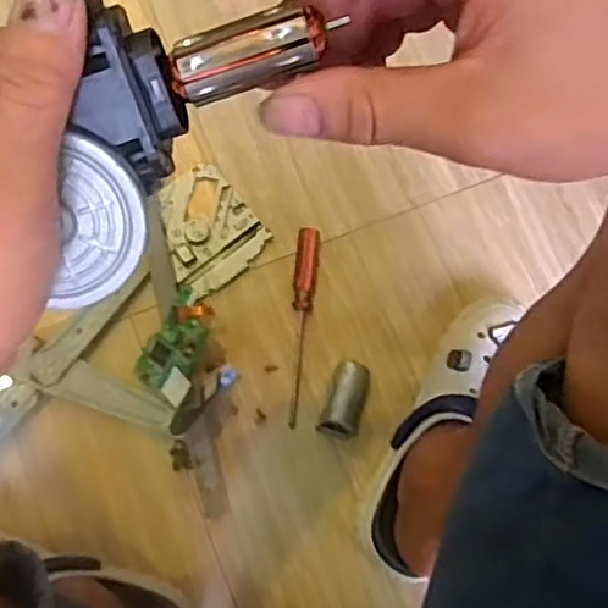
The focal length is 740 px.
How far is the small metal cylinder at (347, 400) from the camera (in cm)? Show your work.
Opposite edges: (358, 362), (334, 437)
True size ≈ 7.8 cm
Size in the image = √((358 − 334)² + (437 − 362)²) = 79 px
Distance from the camera = focal length × true size ÷ size in the image = 740 × 7.8 ÷ 79 = 73.1 cm
